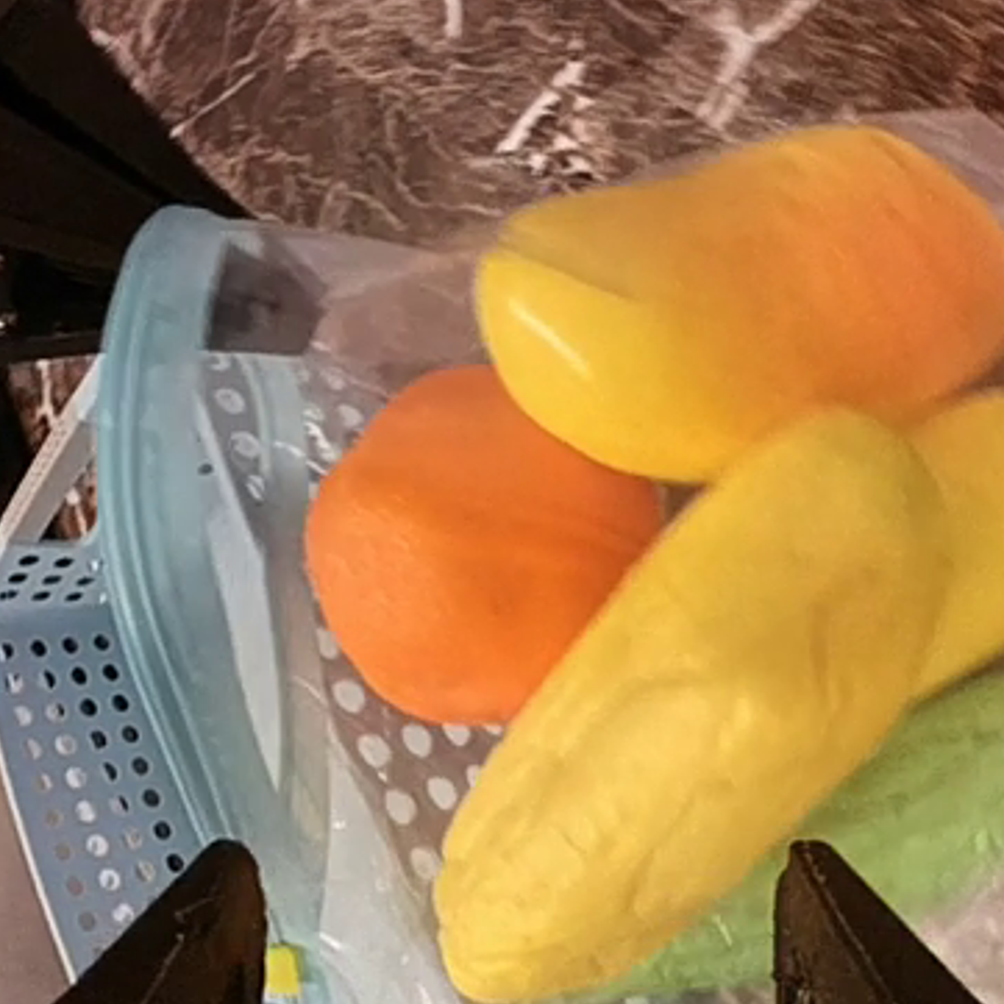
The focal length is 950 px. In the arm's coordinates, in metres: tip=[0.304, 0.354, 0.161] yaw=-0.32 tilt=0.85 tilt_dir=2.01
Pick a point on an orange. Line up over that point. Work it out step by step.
Orange: at (471, 540)
Going straight down, the gripper lands at: (695, 808)
Gap right in the image ≈ -0.042 m
Gap up in the image ≈ 0.038 m
Image right, in the arm's axes = (cos(yaw), sin(yaw)) = (cos(-0.32), sin(-0.32)) = (0.949, -0.315)
Image up, in the arm's axes = (-sin(yaw), cos(yaw)) = (0.315, 0.949)
Move = gap right · image right + gap up · image up = -0.042 · (0.949, -0.315) + 0.038 · (0.315, 0.949) = (-0.028, 0.049) m
Target = tip + move = (0.304, 0.354) + (-0.028, 0.049) = (0.276, 0.403) m
Length of the move = √((-0.028)² + 0.049²) = 0.056 m
Lined up before moving (within 0.02 m)? 0.056 ≥ 0.02, so no
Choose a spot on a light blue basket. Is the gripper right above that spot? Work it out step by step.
Light blue basket: at (82, 666)
Going straight down, the gripper lands at: (695, 808)
Gap right in the image ≈ -0.326 m
Gap up in the image ≈ -0.022 m, after correcting for the viewing angle (in raw pixels, the point is above the landing spot)
Image right, in the arm's axes = (cos(yaw), sin(yaw)) = (cos(-0.32), sin(-0.32)) = (0.949, -0.315)
Image up, in the arm's axes = (-sin(yaw), cos(yaw)) = (0.315, 0.949)
Move = gap right · image right + gap up · image up = -0.326 · (0.949, -0.315) + (-0.022) · (0.315, 0.949) = (-0.316, 0.082) m
Target = tip + move = (0.304, 0.354) + (-0.316, 0.082) = (-0.012, 0.436) m
Length of the move = √((-0.316)² + 0.082²) = 0.326 m
Lined up (within 0.02 m)? 0.326 ≥ 0.02, so no
